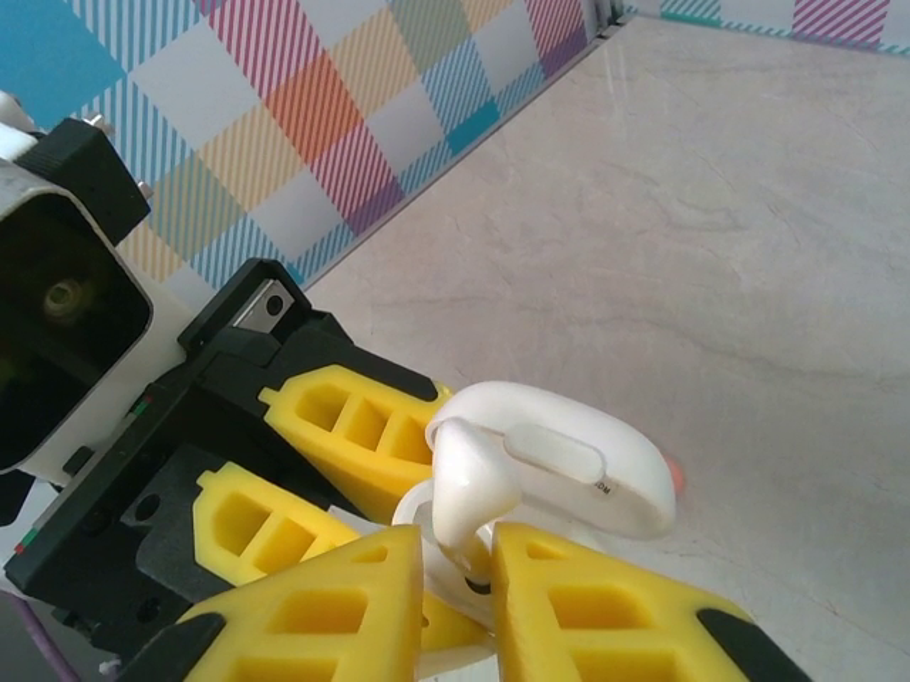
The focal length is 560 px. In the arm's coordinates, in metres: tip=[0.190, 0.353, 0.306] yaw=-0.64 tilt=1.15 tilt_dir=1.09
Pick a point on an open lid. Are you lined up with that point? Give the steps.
Open lid: at (569, 458)
Where the gripper would land if lowered vertically: (457, 553)
Offset right in the picture ≈ 0.021 m
Offset up in the picture ≈ 0.010 m
Picture right, in the arm's axes = (cos(yaw), sin(yaw)) = (cos(-0.64), sin(-0.64)) = (0.802, -0.597)
Picture up, in the arm's axes = (-sin(yaw), cos(yaw)) = (0.597, 0.802)
Move = offset right × picture right + offset up × picture up = 0.021 × (0.802, -0.597) + 0.010 × (0.597, 0.802) = (0.023, -0.005) m
Target = tip + move = (0.190, 0.353) + (0.023, -0.005) = (0.213, 0.348) m
Distance to move = √(0.023² + (-0.005)²) = 0.024 m
Lined up (within 0.02 m)? 0.024 ≥ 0.02, so no
